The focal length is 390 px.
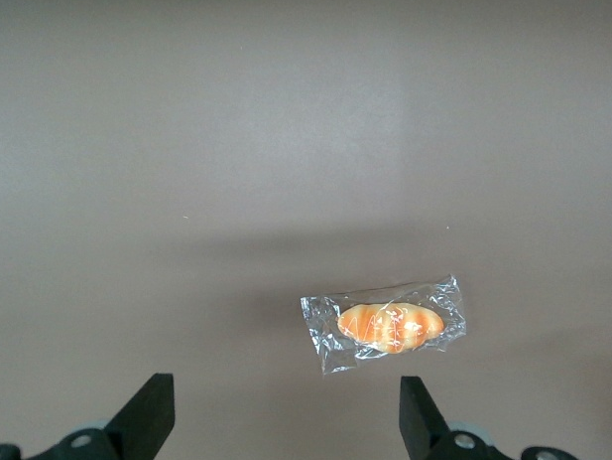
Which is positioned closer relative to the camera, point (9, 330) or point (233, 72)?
point (233, 72)

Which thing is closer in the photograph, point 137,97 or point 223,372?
point 137,97

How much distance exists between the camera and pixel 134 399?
12.4cm

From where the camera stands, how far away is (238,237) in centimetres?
48.9

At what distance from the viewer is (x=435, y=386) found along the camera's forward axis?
51.2 centimetres

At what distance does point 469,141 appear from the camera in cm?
46.9

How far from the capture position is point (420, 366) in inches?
19.98

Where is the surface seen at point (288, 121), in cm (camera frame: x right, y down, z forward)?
(-2.1, -13.1, 46.8)

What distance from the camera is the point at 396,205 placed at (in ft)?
1.577

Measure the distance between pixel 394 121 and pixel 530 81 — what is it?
0.168 meters

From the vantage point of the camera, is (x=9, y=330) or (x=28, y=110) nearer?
(x=28, y=110)

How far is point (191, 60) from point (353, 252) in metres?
0.303

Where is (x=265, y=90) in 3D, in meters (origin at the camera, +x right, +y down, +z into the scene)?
(-0.048, -0.166, 0.464)

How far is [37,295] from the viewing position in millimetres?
500

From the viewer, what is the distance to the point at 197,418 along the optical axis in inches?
20.47

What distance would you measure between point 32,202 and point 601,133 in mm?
709

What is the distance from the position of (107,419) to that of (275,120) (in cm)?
45.7

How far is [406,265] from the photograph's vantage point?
0.490 m

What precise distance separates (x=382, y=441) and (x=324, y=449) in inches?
3.18

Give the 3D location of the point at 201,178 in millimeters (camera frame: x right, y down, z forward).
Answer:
(-129, -64, 479)

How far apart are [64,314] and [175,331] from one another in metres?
0.145
